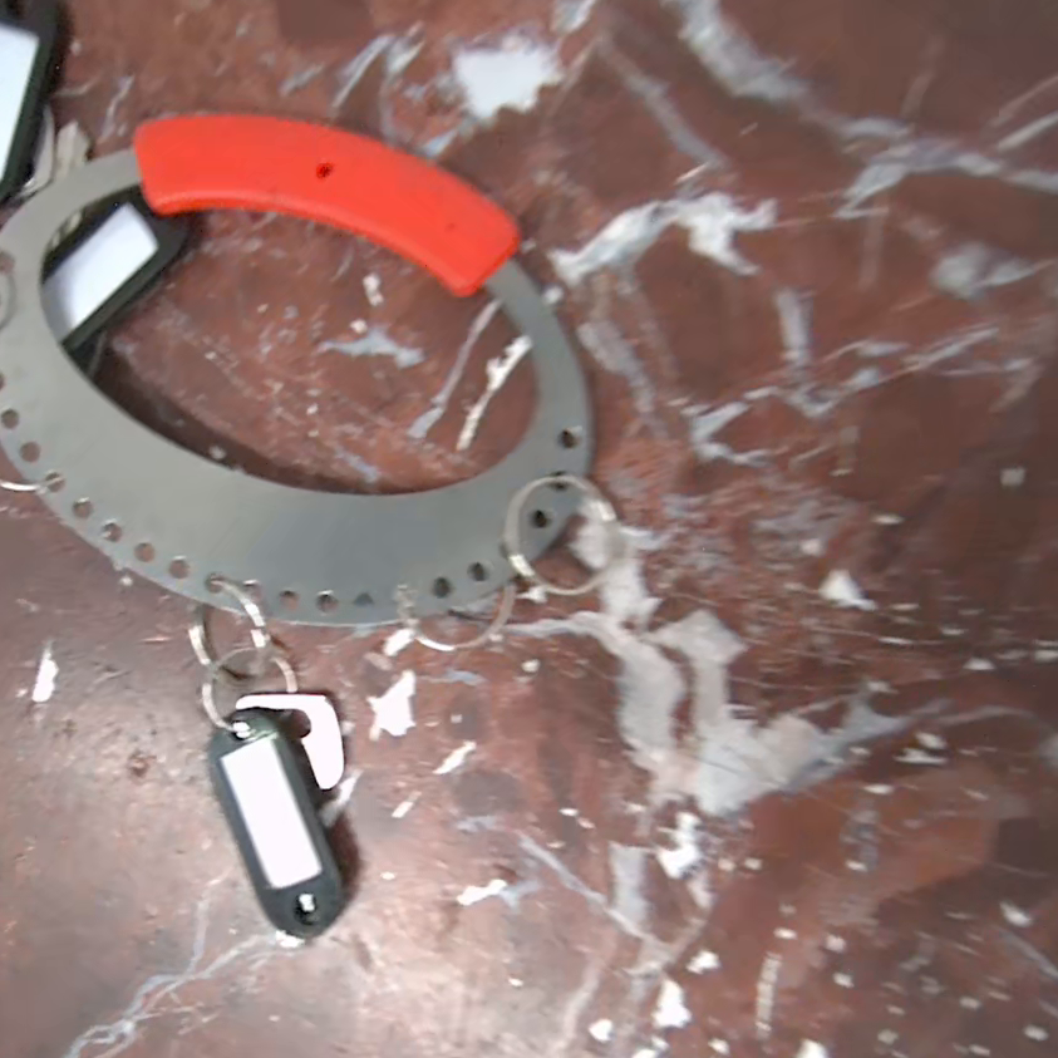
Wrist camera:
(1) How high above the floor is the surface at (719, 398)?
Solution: It's 0.0 cm up.
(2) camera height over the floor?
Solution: The camera is at 17.6 cm.
